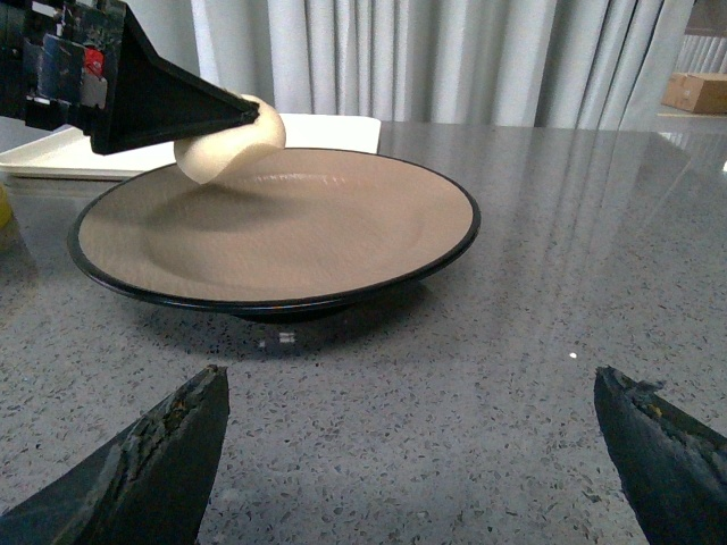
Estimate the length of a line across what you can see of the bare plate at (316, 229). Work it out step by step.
Physical span ≈ 20.4 cm
Opposite edges: (71, 255), (478, 210)
Apparent span = √((478 - 71)² + (255 - 210)²) = 409 px
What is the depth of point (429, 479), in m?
0.163
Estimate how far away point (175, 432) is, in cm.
7.7
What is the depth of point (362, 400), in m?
0.195
